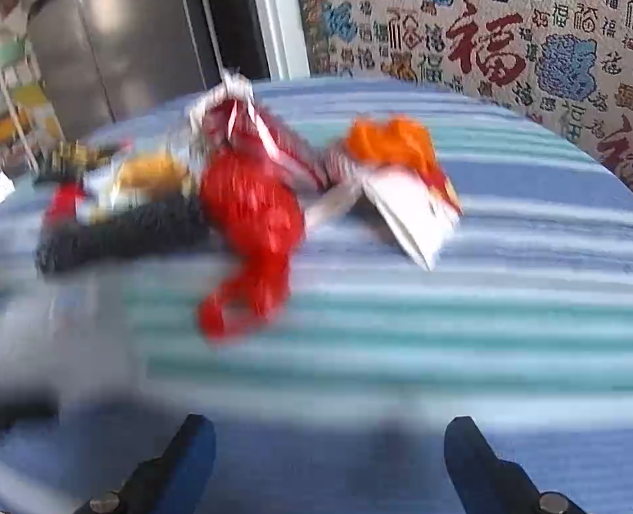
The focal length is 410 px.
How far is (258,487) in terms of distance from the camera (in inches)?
4.50

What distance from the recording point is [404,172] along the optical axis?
189 millimetres

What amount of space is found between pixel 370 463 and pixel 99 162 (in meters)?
0.26

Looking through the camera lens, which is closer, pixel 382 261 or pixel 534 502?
pixel 534 502

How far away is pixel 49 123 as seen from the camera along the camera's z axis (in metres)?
1.29

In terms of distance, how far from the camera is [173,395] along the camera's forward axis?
14.5 cm

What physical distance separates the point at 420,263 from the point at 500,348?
56 millimetres

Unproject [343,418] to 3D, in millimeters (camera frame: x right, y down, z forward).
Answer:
(9, 54, 130)

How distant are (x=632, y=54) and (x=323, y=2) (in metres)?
0.44

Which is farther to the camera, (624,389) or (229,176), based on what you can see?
(229,176)

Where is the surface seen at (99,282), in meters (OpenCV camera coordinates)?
(-0.120, 0.011, 0.205)

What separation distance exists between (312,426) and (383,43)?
563mm

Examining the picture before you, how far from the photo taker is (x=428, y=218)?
0.619ft

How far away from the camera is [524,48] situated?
43.6 centimetres

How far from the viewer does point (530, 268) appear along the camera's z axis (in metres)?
0.17

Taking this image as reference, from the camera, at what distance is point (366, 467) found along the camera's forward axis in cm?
11.5

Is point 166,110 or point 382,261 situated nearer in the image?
point 382,261

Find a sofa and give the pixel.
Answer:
[602, 4]
